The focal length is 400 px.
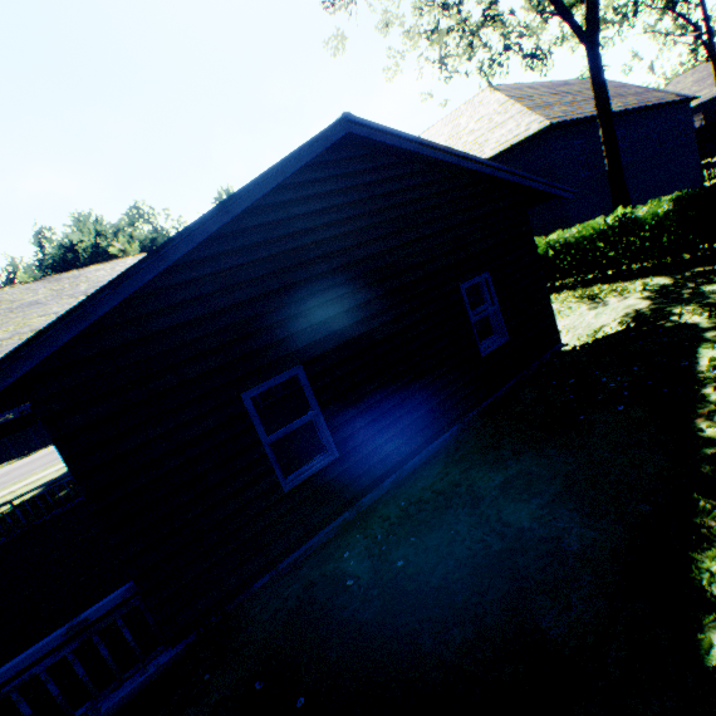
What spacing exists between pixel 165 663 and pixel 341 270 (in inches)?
229

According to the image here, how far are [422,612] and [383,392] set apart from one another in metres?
3.69

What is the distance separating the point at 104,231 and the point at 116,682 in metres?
64.6

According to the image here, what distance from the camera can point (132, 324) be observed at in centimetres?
480

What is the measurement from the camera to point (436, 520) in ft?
16.3

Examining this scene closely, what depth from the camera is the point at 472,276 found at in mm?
8526

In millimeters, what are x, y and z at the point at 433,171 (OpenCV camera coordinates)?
(1474, -3647, 7998)

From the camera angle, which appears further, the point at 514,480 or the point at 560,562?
the point at 514,480

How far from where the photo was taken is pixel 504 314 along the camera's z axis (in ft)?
29.8

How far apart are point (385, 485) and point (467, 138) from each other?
22.2 m

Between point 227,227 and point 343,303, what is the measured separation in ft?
6.81

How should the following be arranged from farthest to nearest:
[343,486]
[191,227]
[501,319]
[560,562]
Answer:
[501,319] → [343,486] → [191,227] → [560,562]

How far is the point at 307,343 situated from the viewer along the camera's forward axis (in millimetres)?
6165

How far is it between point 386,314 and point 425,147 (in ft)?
9.80

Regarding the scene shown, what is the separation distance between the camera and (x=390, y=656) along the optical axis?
3430 mm

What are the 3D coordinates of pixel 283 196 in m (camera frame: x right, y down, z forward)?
(-1.13, -2.42, 6.07)

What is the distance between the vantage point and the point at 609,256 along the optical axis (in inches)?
519

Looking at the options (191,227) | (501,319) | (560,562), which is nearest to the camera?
(560,562)

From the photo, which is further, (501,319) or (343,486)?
(501,319)

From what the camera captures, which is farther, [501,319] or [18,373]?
[501,319]

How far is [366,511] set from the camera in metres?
6.47

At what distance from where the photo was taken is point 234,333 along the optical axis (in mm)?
5516

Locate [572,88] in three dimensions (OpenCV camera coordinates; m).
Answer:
(13.78, -17.37, 26.69)
